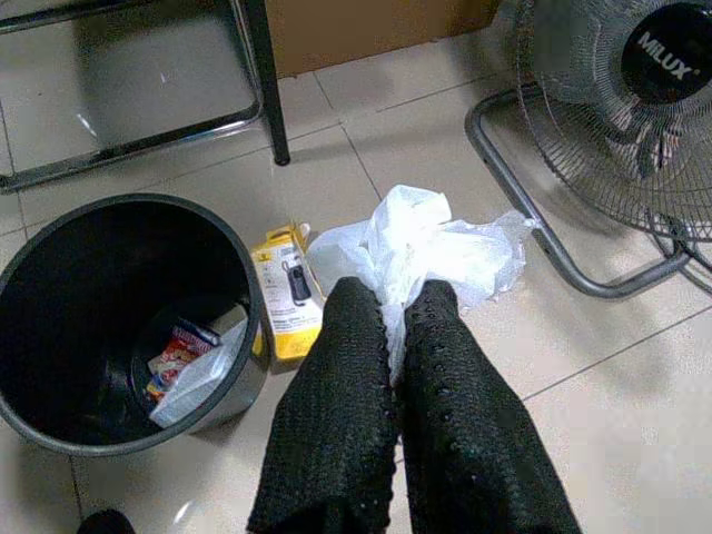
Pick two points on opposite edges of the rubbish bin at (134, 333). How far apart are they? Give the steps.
Actual size: about 25.8 cm
Opposite edges: (134, 195), (134, 451)
Size in the image = 451 - 195 = 256 px
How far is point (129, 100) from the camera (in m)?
0.874
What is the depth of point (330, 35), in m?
0.852
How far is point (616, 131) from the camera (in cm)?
59.9
